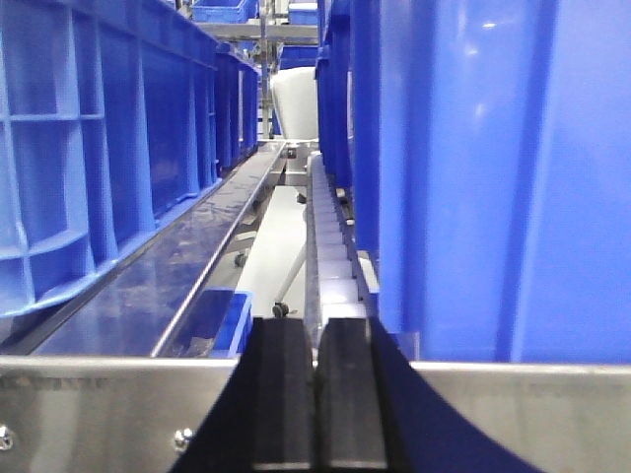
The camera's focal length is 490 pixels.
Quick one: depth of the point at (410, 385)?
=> 8.3 centimetres
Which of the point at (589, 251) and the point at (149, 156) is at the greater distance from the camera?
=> The point at (149, 156)
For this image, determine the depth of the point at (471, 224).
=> 17.5 centimetres
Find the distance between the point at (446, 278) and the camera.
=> 18.2 centimetres
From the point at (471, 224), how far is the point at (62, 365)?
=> 16.2 centimetres
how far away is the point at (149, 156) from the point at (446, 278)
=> 23.7 centimetres
